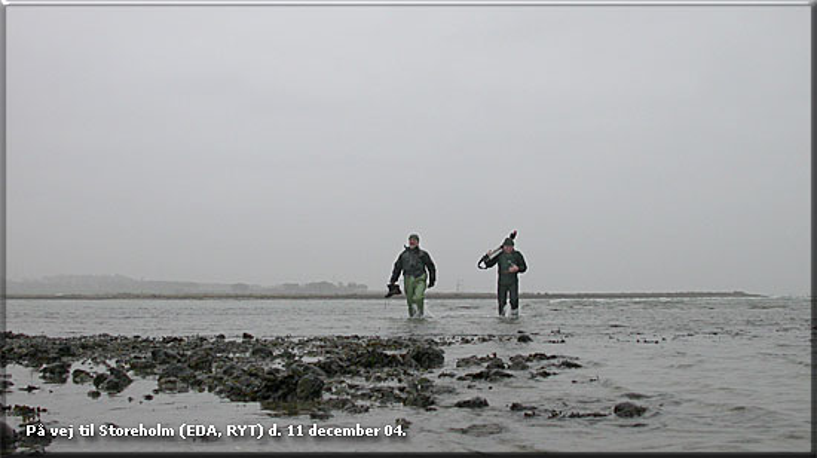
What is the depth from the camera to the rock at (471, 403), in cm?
725.0
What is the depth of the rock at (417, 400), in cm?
736.3
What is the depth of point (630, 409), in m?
6.797
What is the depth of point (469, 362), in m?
10.570
